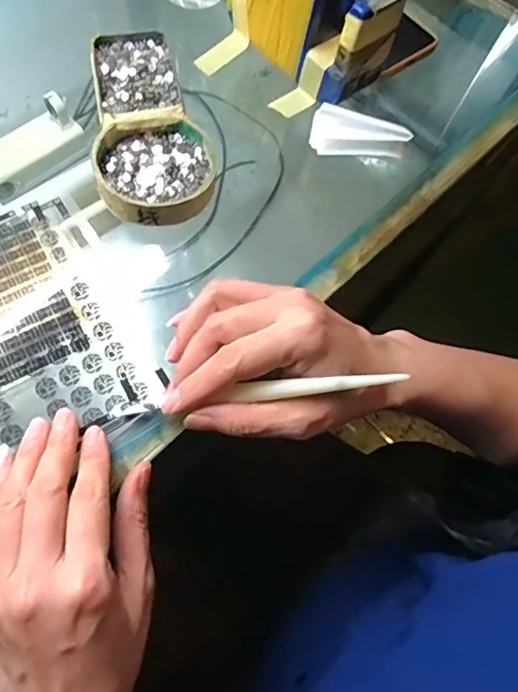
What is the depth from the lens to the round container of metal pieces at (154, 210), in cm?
34.2
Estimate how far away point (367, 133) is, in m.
0.360
